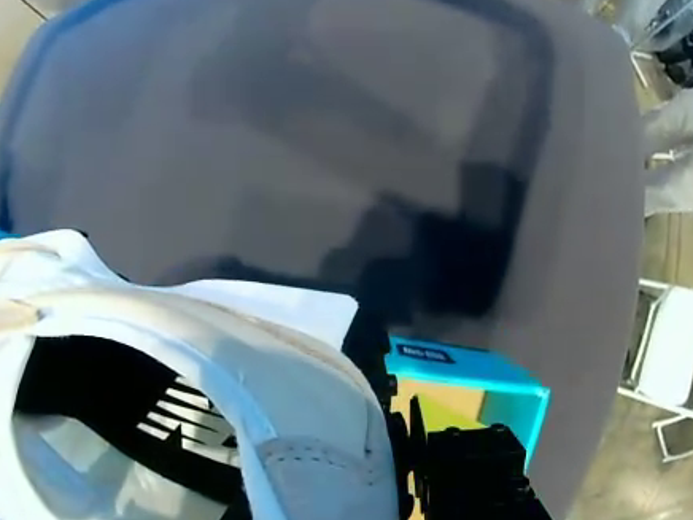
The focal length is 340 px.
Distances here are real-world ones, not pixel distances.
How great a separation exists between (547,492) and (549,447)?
0.094 meters

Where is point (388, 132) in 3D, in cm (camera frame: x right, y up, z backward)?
(5.1, 16.3, -40.7)

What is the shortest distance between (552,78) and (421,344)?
445 mm

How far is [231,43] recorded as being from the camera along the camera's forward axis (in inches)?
17.10

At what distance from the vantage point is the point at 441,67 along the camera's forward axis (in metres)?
0.407

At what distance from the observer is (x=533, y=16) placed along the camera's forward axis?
40.0cm

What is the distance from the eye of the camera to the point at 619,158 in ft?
1.246

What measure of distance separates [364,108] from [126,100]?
42.2 centimetres

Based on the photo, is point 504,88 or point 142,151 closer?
point 504,88

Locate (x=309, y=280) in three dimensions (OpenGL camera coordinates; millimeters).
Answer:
(-45, -25, -405)

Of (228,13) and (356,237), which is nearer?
(356,237)

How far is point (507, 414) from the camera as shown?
1.001 ft

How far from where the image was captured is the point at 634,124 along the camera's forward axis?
0.379m

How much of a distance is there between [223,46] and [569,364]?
0.708 meters

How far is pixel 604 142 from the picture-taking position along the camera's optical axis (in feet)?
1.256

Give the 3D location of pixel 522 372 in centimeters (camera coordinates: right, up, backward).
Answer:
(17.2, -11.3, -28.8)

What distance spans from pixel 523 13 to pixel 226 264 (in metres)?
0.621

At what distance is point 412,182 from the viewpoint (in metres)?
0.402

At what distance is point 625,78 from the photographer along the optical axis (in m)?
0.383

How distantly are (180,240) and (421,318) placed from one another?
0.335m
